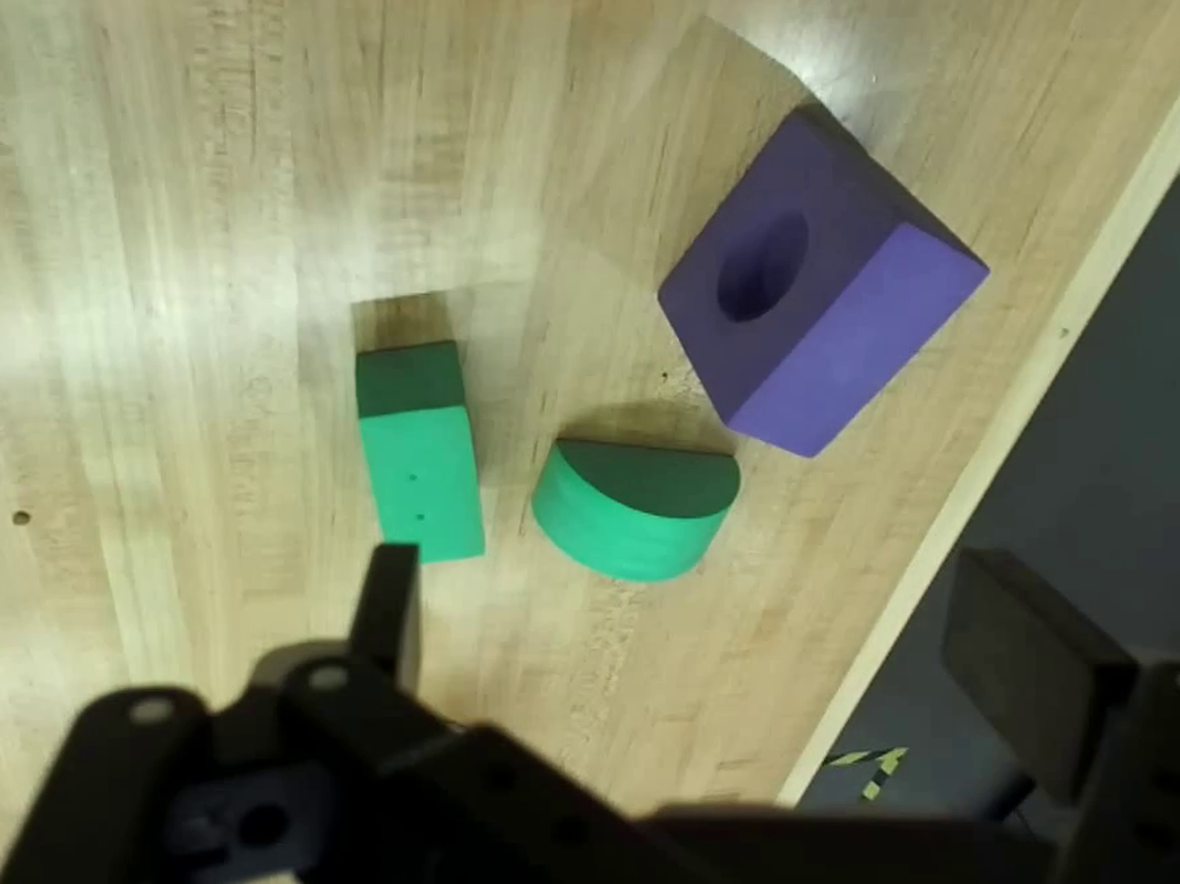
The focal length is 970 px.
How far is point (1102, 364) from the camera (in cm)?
176.8
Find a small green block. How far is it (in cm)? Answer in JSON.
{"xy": [412, 413], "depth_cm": 31.5}
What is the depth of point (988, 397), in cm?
40.8
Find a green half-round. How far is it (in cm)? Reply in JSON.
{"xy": [629, 498], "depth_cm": 36.5}
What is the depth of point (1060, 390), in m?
1.78
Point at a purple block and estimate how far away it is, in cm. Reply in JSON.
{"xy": [822, 278], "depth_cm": 27.1}
